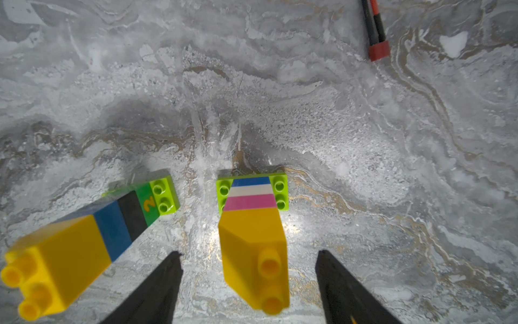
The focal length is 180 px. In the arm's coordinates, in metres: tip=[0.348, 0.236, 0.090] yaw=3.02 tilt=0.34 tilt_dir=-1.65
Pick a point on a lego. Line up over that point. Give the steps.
Lego: at (254, 253)
Spot straight below the gripper: (252, 262)
Error right in the picture ≈ 0.001 m
Error up in the picture ≈ 0.017 m
Picture right, in the arm's axes = (cos(yaw), sin(yaw)) = (cos(3.02), sin(3.02)) = (-0.993, 0.121)
Picture up, in the arm's axes = (-sin(yaw), cos(yaw)) = (-0.121, -0.993)
Move = error right · picture right + error up · picture up = 0.001 · (-0.993, 0.121) + 0.017 · (-0.121, -0.993) = (-0.003, -0.017) m
New position = tip + move = (0.348, 0.236) + (-0.003, -0.017) = (0.345, 0.219) m
Distance to move = √((-0.003)² + (-0.017)²) = 0.017 m
Lined up before the move (within 0.02 m)? 0.017 < 0.02, so yes
